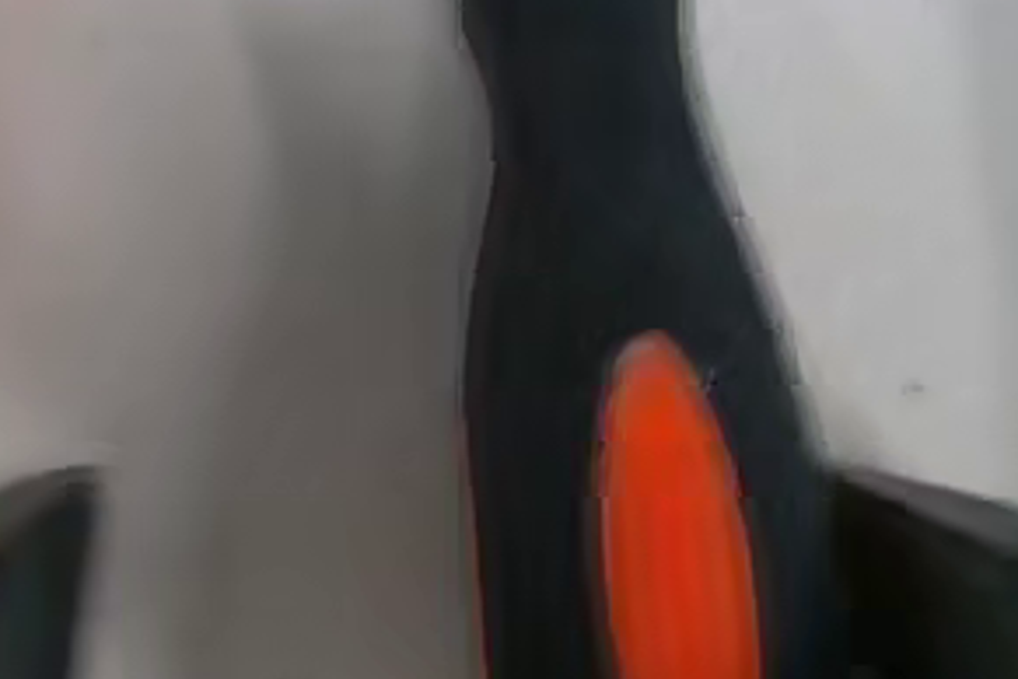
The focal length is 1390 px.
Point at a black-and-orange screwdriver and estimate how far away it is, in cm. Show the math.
Location: (659, 551)
Opposite edges: (468, 372), (778, 346)
Apparent span = sqrt((778 - 468)^2 + (372 - 346)^2) = 311 px
Actual span ≈ 2.0 cm
Depth = focal length * actual span / apparent span = 1390 * 2.0 / 311 = 8.9 cm
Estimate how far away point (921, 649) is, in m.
0.087
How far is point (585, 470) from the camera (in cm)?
8.9
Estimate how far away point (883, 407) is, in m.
0.107
